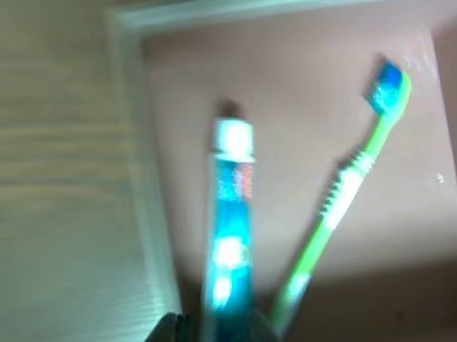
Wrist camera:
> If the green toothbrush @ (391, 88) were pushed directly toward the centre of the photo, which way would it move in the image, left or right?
left
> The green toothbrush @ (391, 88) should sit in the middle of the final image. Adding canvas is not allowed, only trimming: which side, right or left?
left
